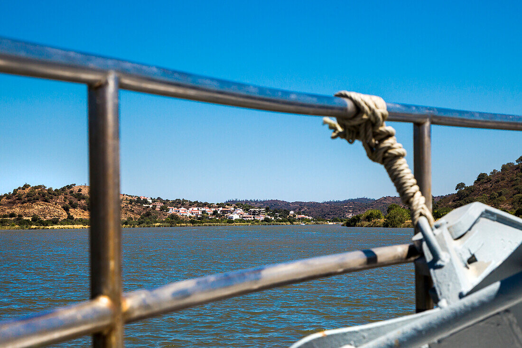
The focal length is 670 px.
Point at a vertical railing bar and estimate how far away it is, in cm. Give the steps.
Position in the image: (105, 203)
Edges: (107, 76), (107, 347)
Span in the image = 347 - 76 = 271 px
Actual span ≈ 38.0 cm
Depth = focal length * actual span / span in the image = 670 * 38.0 / 271 = 93.9 cm
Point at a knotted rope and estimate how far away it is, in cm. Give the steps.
Position in the image: (380, 147)
Edges: (342, 91), (433, 224)
Span in the image = sqrt((433 - 342)^2 + (224 - 91)^2) = 161 px
Actual span ≈ 31.3 cm
Depth = focal length * actual span / span in the image = 670 * 31.3 / 161 = 130.3 cm
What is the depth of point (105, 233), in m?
0.937
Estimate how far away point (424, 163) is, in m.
1.442
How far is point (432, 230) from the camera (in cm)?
124.3
